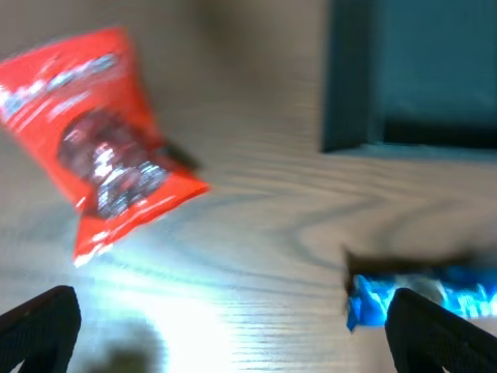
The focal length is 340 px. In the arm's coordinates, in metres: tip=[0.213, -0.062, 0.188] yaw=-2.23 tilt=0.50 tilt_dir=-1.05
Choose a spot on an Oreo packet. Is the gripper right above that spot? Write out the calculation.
Oreo packet: at (477, 291)
Spot straight below the gripper: (181, 227)
Error right in the image ~ 0.258 m
Error up in the image ~ -0.056 m
Image right, in the arm's axes = (cos(yaw), sin(yaw)) = (cos(-2.23), sin(-2.23)) = (-0.612, -0.790)
Image up, in the arm's axes = (-sin(yaw), cos(yaw)) = (0.790, -0.612)
Move = error right * image right + error up * image up = 0.258 * (-0.612, -0.790) + (-0.056) * (0.790, -0.612) = (-0.202, -0.170) m
Target = tip + move = (0.213, -0.062) + (-0.202, -0.170) = (0.011, -0.232) m
Length of the move = sqrt((-0.202)**2 + (-0.170)**2) = 0.264 m
Lined up (within 0.02 m)? 0.264 >= 0.02, so no
